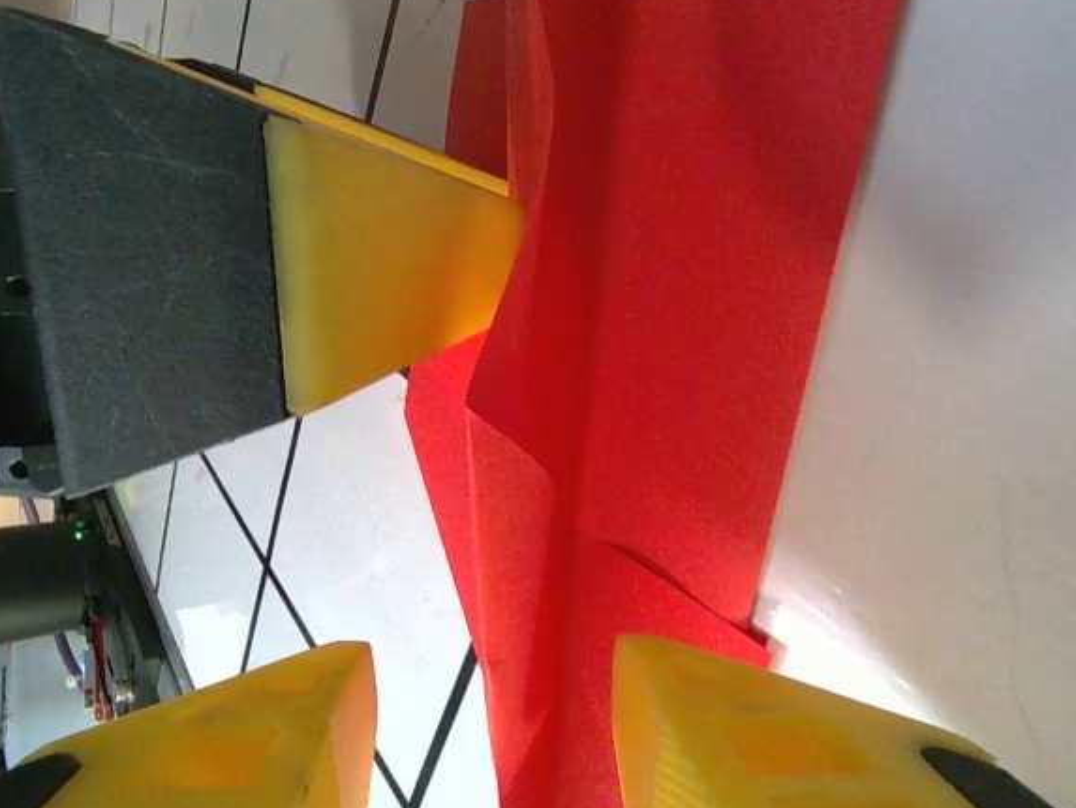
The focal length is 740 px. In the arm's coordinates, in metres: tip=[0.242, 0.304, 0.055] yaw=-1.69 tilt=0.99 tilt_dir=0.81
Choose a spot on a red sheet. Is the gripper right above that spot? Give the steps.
Red sheet: pixel (693, 94)
Spot straight below the gripper: (694, 621)
Error right in the image ≈ 0.007 m
Error up in the image ≈ 0.084 m
Image right, in the arm's axes = (cos(yaw), sin(yaw)) = (cos(-1.69), sin(-1.69)) = (-0.119, -0.993)
Image up, in the arm's axes = (-sin(yaw), cos(yaw)) = (0.993, -0.119)
Move = error right × image right + error up × image up = 0.007 × (-0.119, -0.993) + 0.084 × (0.993, -0.119) = (0.083, -0.017) m
Goal = tip + move = (0.242, 0.304) + (0.083, -0.017) = (0.325, 0.287) m
Length of the move = √(0.083² + (-0.017)²) = 0.085 m
Lined up (within 0.02 m)? 0.085 ≥ 0.02, so no
